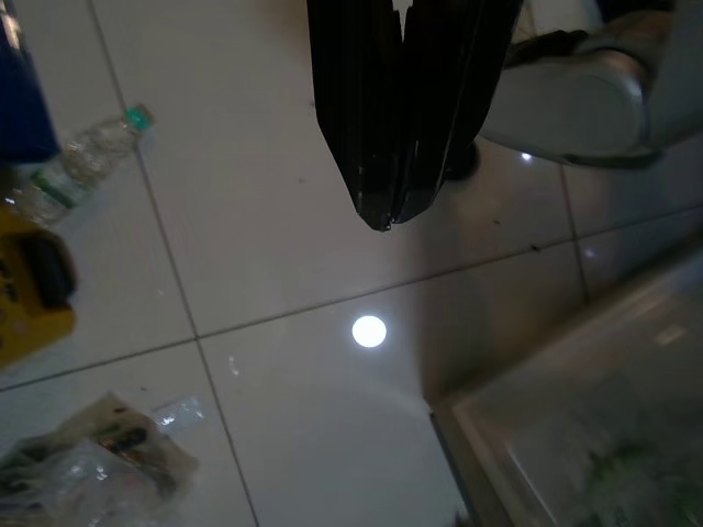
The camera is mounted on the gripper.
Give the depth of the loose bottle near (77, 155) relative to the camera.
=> 21.2 inches.
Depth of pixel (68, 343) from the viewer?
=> 23.9 inches.
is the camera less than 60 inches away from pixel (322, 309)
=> Yes.
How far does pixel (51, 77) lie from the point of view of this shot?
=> 21.9 inches.
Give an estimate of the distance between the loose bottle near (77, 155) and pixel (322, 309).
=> 14.5 inches.
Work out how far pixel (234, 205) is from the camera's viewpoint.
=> 23.4 inches.
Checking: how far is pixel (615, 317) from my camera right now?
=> 23.3 inches.
